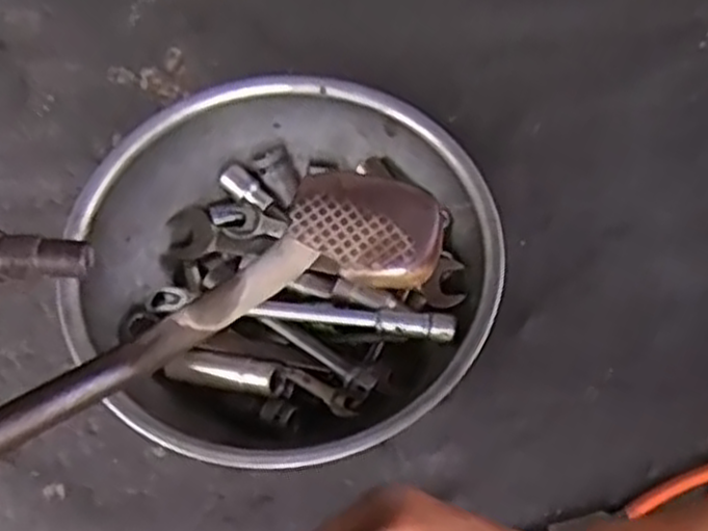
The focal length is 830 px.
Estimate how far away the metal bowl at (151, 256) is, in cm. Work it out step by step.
Opposite edges: (57, 282), (505, 282)
Actual span ≈ 29.7 cm
Span in pixels = 505 - 57 = 448 px
Depth = focal length · actual span / span in pixels = 830 · 29.7 / 448 = 55.0 cm
